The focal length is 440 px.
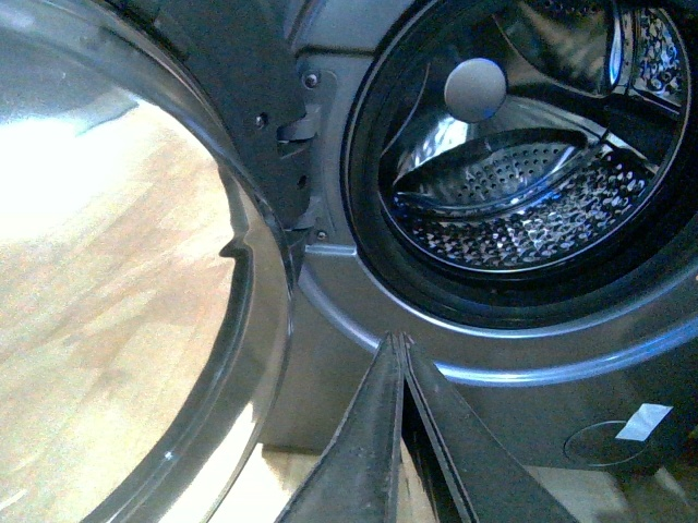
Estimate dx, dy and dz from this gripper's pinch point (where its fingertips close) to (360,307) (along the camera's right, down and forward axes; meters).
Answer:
(0.003, 0.027, 0.392)

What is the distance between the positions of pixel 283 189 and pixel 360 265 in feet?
0.49

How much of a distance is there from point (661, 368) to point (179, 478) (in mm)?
520

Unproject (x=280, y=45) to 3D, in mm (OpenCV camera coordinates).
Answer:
(-45, -148, 288)

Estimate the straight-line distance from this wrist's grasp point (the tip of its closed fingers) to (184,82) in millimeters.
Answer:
181

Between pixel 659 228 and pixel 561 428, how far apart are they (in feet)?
0.94

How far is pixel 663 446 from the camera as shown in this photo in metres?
0.58

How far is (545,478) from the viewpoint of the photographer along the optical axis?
0.63 m

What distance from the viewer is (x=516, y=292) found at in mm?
517

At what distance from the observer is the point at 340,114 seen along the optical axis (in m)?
0.37

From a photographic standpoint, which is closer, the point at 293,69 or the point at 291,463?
the point at 293,69

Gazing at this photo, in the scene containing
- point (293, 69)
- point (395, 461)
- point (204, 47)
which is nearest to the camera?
point (395, 461)

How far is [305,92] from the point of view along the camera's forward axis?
0.35m

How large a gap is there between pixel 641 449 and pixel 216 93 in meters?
0.69

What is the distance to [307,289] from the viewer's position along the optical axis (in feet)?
1.55

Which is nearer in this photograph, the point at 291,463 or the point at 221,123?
the point at 221,123

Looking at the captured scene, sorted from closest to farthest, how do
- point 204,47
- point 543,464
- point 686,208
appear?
point 204,47 < point 686,208 < point 543,464

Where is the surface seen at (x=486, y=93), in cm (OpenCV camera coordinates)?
(23.5, -29.7, 73.7)

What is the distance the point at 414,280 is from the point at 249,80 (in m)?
0.29

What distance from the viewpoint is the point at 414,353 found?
0.295ft

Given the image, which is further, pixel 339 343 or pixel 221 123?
pixel 339 343

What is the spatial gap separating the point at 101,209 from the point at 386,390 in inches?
7.24

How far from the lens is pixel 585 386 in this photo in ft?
1.73

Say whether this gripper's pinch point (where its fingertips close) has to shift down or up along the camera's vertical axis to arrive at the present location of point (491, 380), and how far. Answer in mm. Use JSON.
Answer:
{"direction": "down", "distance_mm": 120}

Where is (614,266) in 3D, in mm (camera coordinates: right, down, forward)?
(296, -1, 480)

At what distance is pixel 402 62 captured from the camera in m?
0.35

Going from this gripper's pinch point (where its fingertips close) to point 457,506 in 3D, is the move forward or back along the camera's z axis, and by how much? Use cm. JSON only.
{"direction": "back", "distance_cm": 4.3}
